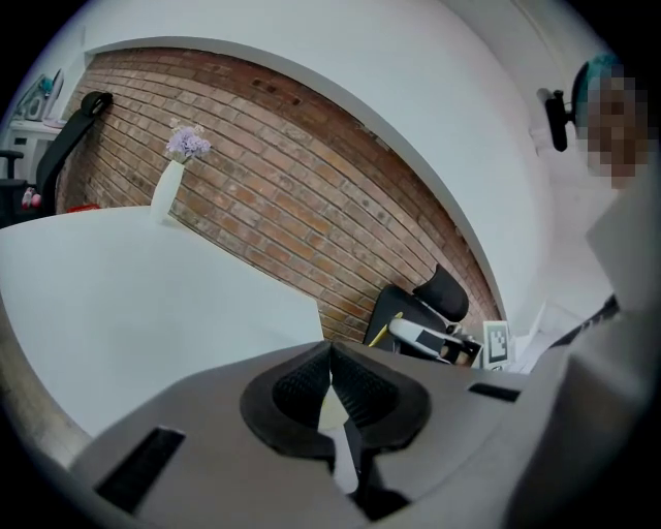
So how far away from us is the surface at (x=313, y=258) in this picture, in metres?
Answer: 0.62 m.
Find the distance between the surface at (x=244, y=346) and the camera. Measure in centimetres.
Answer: 27 cm.
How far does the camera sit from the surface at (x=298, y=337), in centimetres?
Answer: 40 cm.
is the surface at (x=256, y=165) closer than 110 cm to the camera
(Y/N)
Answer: Y.
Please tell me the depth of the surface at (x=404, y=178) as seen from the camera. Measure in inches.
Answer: 23 in.
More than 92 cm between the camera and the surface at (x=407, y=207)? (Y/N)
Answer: N.
